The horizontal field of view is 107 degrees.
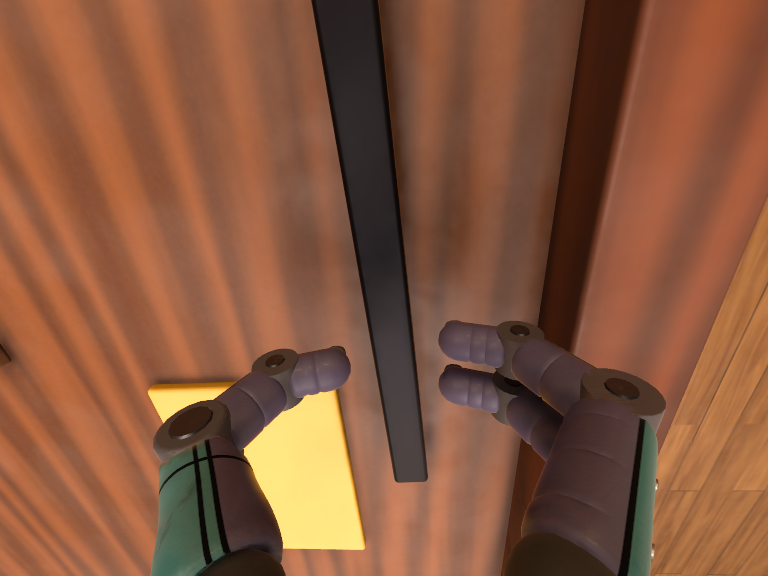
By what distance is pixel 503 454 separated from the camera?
0.477 ft

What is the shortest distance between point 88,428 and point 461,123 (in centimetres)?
23.2

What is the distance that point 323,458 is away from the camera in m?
0.14

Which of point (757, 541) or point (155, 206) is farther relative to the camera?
point (757, 541)

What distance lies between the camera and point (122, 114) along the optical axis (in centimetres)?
9.3

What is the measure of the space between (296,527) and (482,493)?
11.1 cm

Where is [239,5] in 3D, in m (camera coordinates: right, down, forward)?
(-0.041, -0.080, 0.081)

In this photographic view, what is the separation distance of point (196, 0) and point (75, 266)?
0.354 feet

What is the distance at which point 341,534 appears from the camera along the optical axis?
170 millimetres

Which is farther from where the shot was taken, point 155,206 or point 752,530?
point 752,530

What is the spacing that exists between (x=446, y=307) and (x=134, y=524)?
0.25 m

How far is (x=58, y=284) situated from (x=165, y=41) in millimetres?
107

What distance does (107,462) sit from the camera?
0.16 meters

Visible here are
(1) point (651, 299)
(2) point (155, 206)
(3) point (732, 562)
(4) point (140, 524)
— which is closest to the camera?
(1) point (651, 299)

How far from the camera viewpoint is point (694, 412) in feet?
3.62

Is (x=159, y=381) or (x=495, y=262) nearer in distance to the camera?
(x=495, y=262)

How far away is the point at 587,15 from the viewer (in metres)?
0.07

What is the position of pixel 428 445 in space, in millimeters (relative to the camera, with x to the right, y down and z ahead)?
(23, 80, 146)

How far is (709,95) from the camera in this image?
6.3 cm

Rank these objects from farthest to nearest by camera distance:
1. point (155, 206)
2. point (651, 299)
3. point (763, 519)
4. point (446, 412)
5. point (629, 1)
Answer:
point (763, 519) > point (446, 412) > point (155, 206) > point (651, 299) > point (629, 1)

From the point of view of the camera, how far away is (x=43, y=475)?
17.2 cm

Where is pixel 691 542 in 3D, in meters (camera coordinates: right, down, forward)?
(1.527, 1.264, 1.420)

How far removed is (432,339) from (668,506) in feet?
6.65
